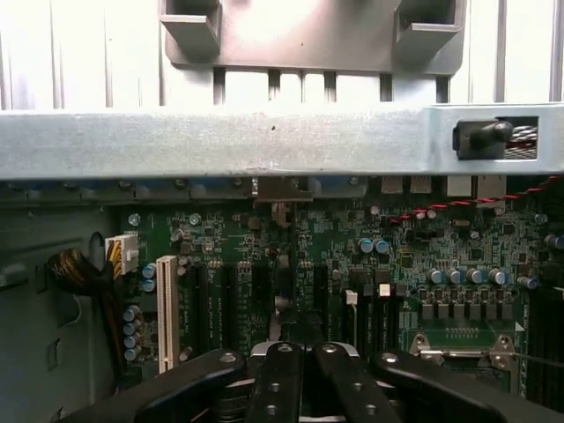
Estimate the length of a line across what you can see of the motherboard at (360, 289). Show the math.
Actual size ≈ 27.4 cm
Opposite edges: (123, 281), (528, 296)
Size in pixels = √((528 - 123)² + (296 - 281)²) = 405 px
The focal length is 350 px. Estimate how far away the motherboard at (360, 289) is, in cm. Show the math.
Distance from the camera = focal length · actual size / size in pixels = 350 · 27.4 / 405 = 23.7 cm
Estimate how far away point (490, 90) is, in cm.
24.3
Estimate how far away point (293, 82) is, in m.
0.247
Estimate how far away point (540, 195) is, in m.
0.226
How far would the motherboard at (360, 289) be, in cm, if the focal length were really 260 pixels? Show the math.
Distance from the camera = focal length · actual size / size in pixels = 260 · 27.4 / 405 = 17.6 cm
